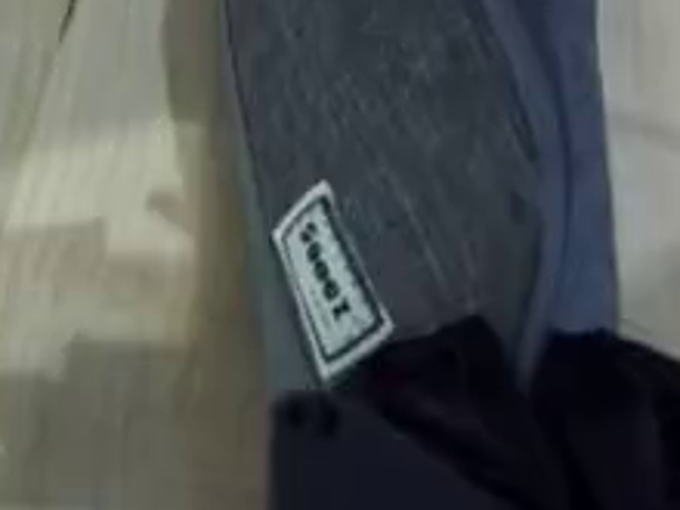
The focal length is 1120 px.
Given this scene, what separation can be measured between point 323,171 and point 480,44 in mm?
43

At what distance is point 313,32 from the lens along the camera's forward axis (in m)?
0.246

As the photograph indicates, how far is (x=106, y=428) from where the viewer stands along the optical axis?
9.84 inches

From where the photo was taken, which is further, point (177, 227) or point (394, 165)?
point (177, 227)

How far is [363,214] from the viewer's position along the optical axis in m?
0.234

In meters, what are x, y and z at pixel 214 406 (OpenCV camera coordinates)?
(-0.029, 0.035, 0.260)

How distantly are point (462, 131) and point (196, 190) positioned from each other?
0.300ft

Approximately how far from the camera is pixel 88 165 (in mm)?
286

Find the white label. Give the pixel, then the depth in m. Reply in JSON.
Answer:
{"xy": [323, 276], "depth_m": 0.238}

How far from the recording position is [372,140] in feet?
0.764

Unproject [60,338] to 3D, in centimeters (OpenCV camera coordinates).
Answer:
(-6.5, 1.9, 25.8)

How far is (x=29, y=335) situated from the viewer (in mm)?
257

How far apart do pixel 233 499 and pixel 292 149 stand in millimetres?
79

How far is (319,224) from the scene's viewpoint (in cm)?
24.0

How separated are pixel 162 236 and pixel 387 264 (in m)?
0.074

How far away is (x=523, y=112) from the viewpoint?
217 mm
